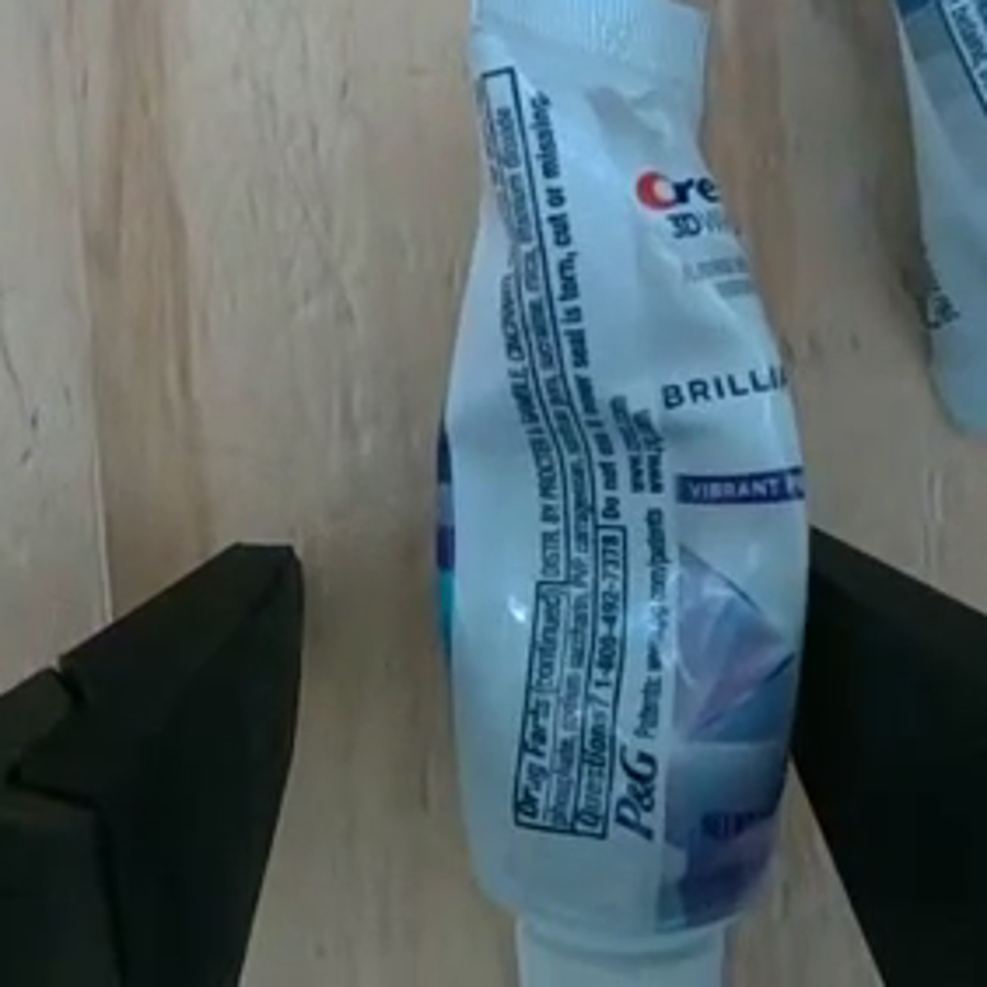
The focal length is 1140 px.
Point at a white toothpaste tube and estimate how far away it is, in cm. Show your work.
Pixel: (617, 568)
Edges: (438, 452), (802, 465)
Apparent size = √((802 − 438)² + (465 − 452)²) = 364 px
Real size ≈ 2.9 cm
Depth = focal length × real size / apparent size = 1140 × 2.9 / 364 = 9.1 cm
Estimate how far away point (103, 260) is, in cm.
11.1
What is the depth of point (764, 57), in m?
0.11
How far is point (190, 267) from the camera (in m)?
0.11
